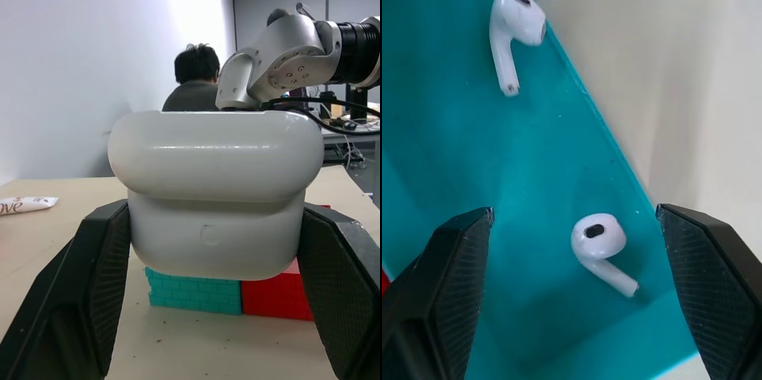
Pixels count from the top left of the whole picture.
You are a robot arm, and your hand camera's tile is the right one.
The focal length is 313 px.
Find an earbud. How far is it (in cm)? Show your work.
Position in the image: (598, 241)
Endpoints: (591, 214), (610, 285)
Size in the image = √((610 - 591)² + (285 - 214)²) = 73 px
Actual size ≈ 2.8 cm
Distance = focal length · actual size / size in the image = 313 · 2.8 / 73 = 12.0 cm
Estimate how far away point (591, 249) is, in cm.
11.5
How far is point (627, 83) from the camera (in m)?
0.13
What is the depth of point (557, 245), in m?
0.12
